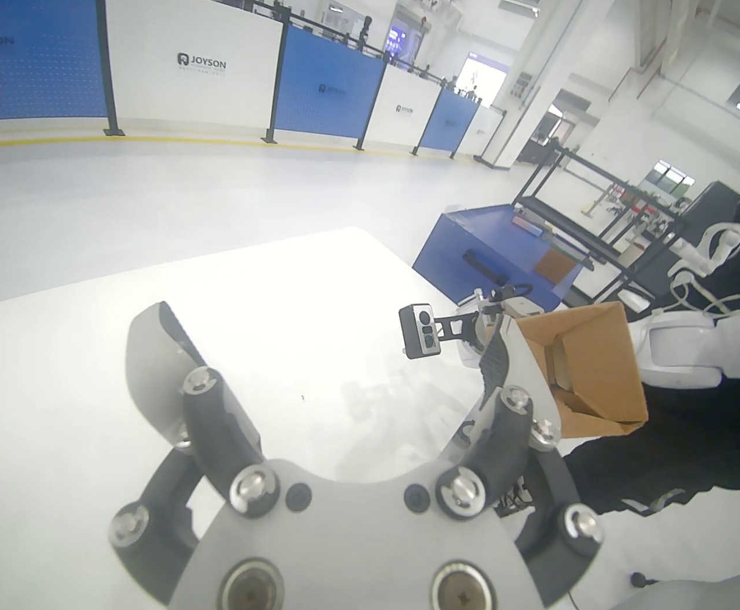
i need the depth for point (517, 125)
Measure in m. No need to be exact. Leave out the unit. 5.2
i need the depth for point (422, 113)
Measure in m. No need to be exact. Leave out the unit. 4.2
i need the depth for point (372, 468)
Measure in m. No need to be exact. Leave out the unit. 0.4
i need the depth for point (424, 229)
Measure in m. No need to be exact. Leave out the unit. 2.8
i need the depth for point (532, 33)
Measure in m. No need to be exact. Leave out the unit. 4.4
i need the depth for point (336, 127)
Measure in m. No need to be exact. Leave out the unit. 3.5
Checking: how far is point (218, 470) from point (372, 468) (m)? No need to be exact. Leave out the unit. 0.4
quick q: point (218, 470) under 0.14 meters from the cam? yep
